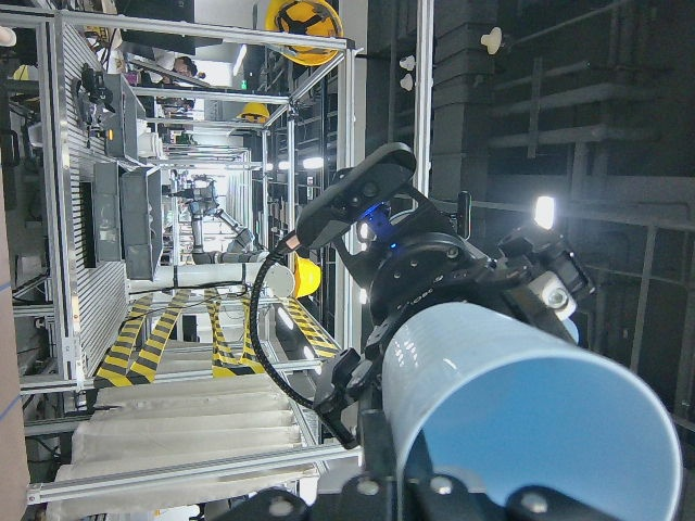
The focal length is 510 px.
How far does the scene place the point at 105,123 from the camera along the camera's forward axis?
79.53 inches

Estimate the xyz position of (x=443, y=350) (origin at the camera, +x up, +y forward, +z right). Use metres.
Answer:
(-0.027, 0.152, 0.026)

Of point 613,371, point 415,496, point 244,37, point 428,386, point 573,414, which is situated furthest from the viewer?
point 244,37

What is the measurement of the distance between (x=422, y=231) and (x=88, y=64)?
1956 mm

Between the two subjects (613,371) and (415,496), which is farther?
(613,371)

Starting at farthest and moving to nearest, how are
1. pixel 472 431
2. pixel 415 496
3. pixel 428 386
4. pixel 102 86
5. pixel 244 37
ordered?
pixel 102 86 → pixel 244 37 → pixel 472 431 → pixel 428 386 → pixel 415 496

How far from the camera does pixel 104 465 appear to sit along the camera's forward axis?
2214mm

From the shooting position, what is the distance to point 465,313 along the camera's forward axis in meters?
0.180

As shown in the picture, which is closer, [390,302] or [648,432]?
[648,432]

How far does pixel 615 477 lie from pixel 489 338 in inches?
2.85

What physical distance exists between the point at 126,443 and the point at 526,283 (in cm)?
247.3

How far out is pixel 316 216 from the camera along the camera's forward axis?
13.20 inches

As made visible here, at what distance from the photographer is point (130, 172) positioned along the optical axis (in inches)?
73.13

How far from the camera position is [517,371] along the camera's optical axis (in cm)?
19.4

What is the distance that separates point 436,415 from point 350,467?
86mm

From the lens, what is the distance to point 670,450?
15.1 centimetres

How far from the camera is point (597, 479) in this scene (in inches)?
6.93

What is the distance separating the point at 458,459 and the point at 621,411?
0.067 metres

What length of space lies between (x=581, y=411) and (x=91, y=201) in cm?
196.1

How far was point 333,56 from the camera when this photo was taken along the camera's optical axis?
6.184 feet

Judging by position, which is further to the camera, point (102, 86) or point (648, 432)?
point (102, 86)

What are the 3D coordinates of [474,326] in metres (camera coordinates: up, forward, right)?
(-0.021, 0.162, 0.037)

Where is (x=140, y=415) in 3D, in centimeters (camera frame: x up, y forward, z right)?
(-76.6, 249.1, -105.9)
